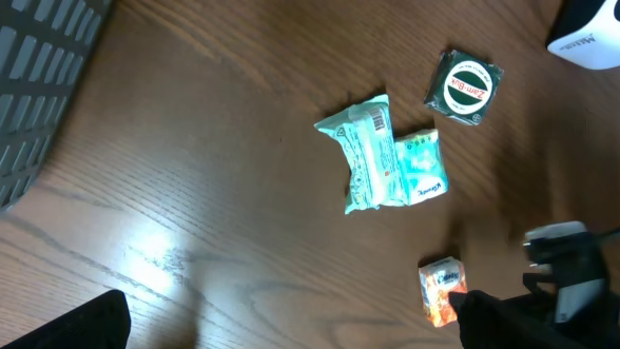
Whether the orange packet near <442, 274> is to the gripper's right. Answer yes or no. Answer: Yes.
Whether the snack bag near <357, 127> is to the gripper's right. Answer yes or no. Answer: Yes.
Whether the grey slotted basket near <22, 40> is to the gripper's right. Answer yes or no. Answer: No.
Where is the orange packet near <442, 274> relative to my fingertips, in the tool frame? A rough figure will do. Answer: Right: 18 cm, then down: 20 cm, then forward: 25 cm.
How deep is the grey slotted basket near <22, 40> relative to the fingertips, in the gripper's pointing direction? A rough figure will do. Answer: Approx. 15 cm.
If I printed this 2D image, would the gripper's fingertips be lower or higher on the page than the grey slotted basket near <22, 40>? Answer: Lower.
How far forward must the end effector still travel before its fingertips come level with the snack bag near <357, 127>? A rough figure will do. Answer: Approx. 27 cm.
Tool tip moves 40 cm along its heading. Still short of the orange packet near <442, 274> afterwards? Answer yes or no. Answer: No.
